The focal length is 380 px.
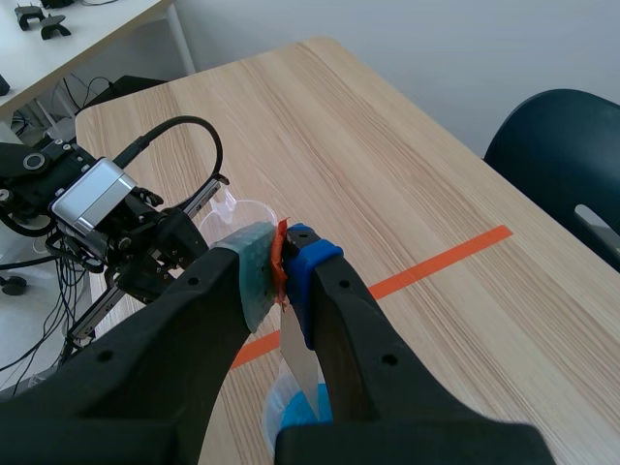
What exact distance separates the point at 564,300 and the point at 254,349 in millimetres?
360

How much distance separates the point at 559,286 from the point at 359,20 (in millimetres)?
767

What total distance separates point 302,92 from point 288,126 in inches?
4.33

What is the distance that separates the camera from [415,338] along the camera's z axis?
42.2 centimetres

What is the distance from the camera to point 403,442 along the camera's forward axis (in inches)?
1.73

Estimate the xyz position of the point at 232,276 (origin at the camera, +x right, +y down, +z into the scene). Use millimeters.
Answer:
(-22, 12, 98)

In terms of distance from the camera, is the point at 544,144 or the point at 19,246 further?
the point at 19,246

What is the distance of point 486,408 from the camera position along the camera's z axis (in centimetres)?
37.1

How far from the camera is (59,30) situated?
1.056m

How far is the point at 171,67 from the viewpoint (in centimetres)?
140.7

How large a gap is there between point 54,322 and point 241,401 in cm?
130.1

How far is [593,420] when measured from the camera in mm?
356

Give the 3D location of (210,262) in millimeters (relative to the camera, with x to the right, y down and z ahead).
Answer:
(-27, 8, 98)

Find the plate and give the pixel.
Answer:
(302,411)

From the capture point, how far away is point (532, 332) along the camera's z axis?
1.355ft

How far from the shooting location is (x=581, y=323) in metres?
0.414

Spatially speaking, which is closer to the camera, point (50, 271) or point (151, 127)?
point (151, 127)

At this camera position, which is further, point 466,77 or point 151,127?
point 466,77
